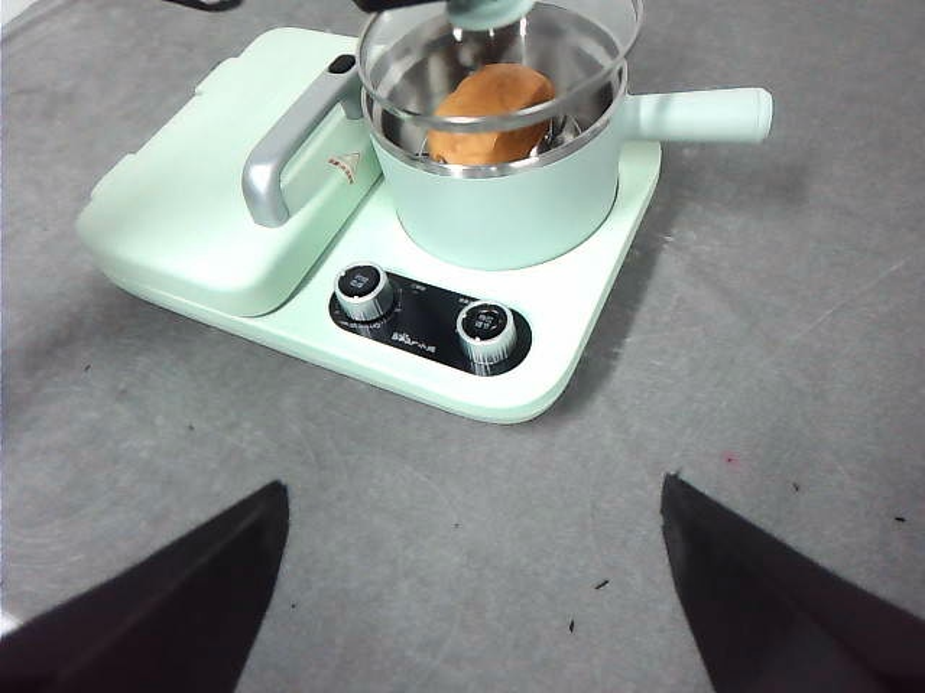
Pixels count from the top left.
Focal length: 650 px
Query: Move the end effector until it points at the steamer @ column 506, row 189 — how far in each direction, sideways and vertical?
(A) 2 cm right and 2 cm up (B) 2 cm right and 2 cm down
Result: (A) 2 cm right and 2 cm up
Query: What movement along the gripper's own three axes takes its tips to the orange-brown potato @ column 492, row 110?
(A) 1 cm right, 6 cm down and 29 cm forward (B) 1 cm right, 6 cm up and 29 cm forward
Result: (B) 1 cm right, 6 cm up and 29 cm forward
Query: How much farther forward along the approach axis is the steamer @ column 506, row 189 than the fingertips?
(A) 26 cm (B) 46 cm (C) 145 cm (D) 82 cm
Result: (A) 26 cm
